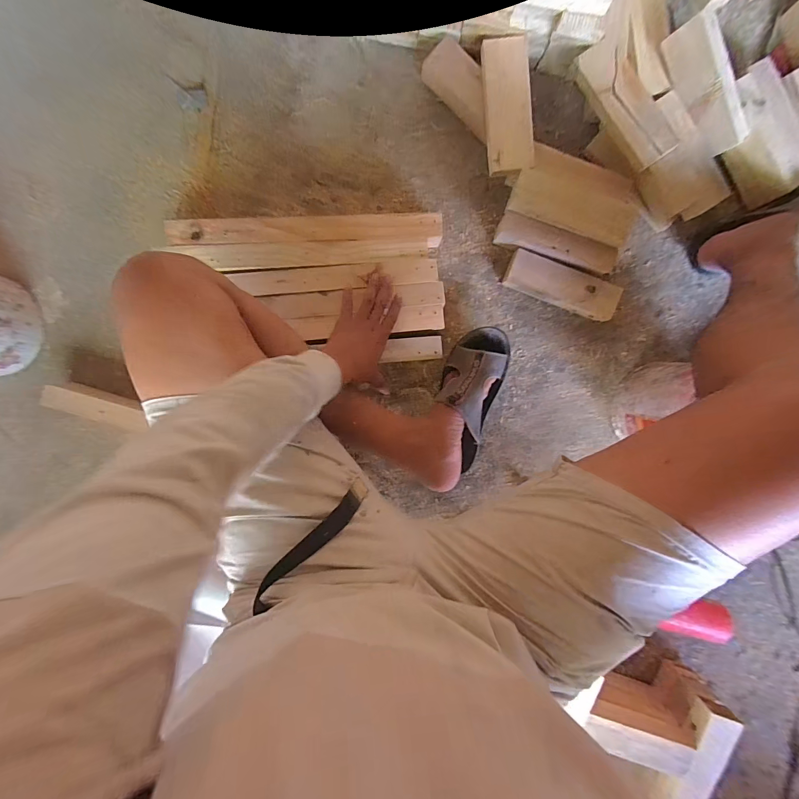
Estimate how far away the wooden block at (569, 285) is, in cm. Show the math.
Edge pixels: (508, 266), (617, 307)
Actual size: about 20.0 cm
Apparent size = sqrt((617 - 508)^2 + (307 - 266)^2) = 116 px
Focal length: about 380 px
Distance = focal length * actual size / apparent size = 380 * 20.0 / 116 = 65.5 cm
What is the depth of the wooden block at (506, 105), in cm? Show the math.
Edge pixels: (502, 37), (510, 175)
Actual size: about 21.5 cm
Apparent size = sqrt((510 - 502)^2 + (175 - 37)^2) = 138 px
Distance = focal length * actual size / apparent size = 380 * 21.5 / 138 = 59.2 cm
